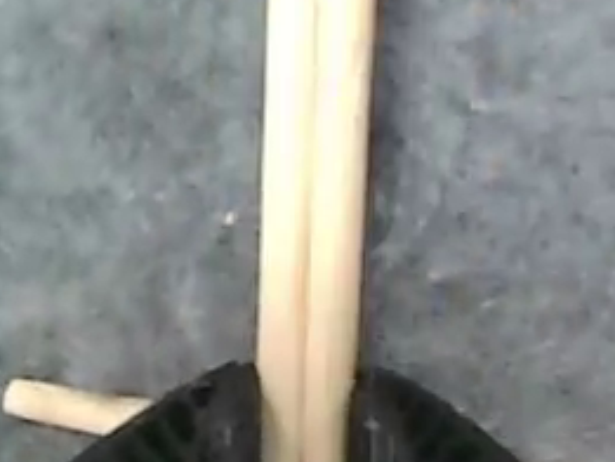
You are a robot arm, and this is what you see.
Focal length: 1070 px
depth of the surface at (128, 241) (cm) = 14
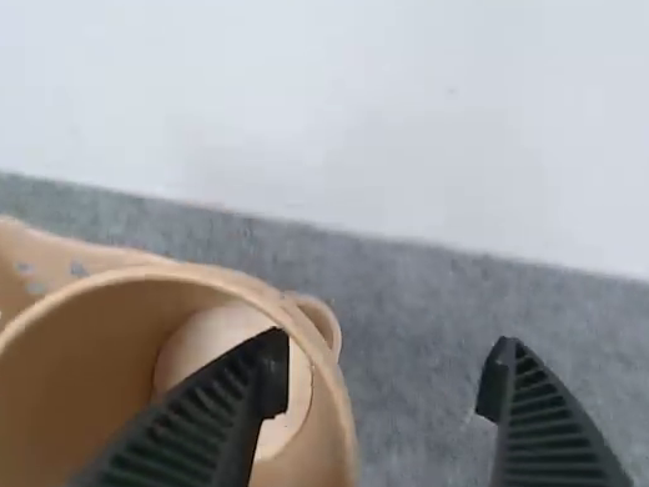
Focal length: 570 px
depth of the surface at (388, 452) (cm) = 34
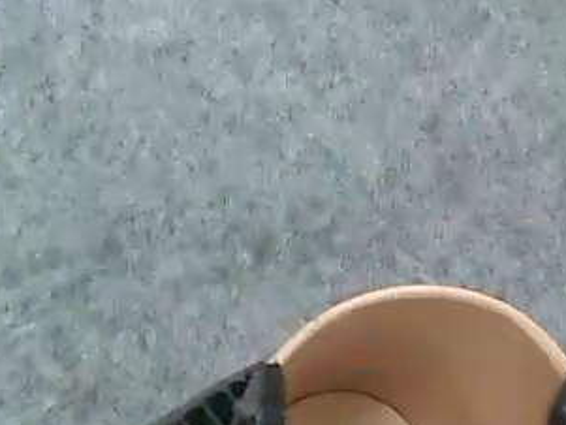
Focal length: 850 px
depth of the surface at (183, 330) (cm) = 27
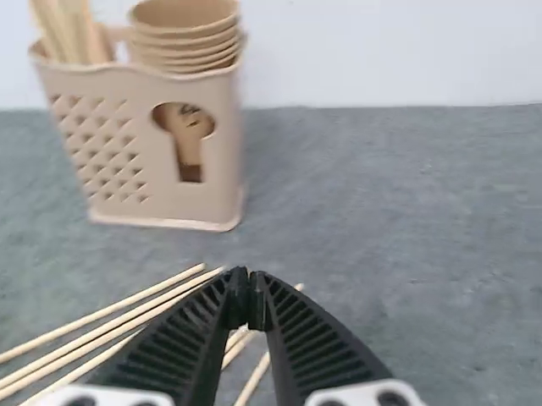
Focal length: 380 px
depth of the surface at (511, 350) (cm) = 27
